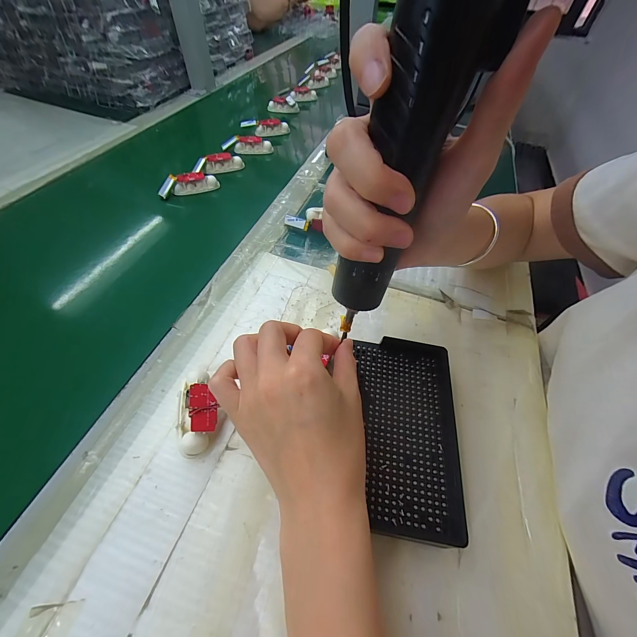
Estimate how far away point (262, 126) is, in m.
0.539
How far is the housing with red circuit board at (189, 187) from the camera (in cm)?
41.4
